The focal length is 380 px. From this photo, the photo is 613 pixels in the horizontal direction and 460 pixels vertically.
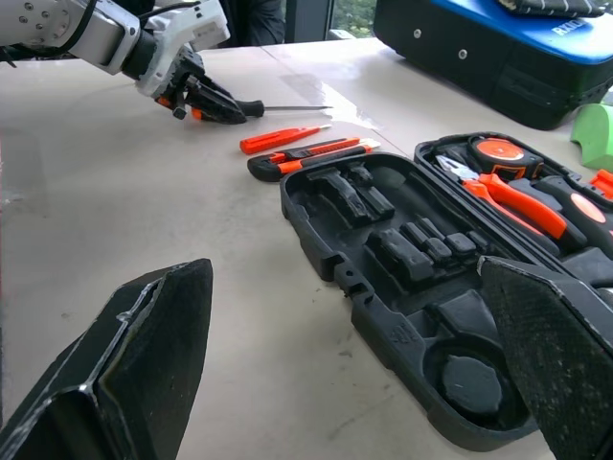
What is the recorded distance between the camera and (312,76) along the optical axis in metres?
0.562

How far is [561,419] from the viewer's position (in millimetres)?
70

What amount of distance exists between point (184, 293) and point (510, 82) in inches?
20.88

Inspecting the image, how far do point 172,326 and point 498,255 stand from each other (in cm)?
27.6

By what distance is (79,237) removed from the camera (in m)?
0.297

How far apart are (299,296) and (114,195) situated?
0.643ft

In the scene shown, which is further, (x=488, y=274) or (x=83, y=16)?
(x=83, y=16)

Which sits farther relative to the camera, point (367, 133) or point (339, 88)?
point (339, 88)

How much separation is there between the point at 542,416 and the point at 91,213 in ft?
1.101

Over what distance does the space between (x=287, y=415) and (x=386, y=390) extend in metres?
0.059

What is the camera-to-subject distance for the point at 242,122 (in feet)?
1.437

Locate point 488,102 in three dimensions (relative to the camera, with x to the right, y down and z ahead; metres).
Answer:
(0.255, -0.178, 0.511)

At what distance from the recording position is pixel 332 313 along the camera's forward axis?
259 mm

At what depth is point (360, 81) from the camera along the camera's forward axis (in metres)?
0.557

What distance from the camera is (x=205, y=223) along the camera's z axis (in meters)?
0.316

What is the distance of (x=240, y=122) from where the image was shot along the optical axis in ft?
1.434

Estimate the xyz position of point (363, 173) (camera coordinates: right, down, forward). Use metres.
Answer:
(0.055, -0.052, 0.338)

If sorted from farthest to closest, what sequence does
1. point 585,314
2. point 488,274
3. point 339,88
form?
1. point 339,88
2. point 488,274
3. point 585,314

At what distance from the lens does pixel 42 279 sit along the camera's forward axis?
0.266 meters

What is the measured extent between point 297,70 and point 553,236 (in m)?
0.420

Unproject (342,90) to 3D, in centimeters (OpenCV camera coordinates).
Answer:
(5.7, -19.9, 53.0)

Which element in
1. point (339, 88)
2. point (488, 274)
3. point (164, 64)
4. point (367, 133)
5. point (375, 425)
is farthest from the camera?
point (339, 88)
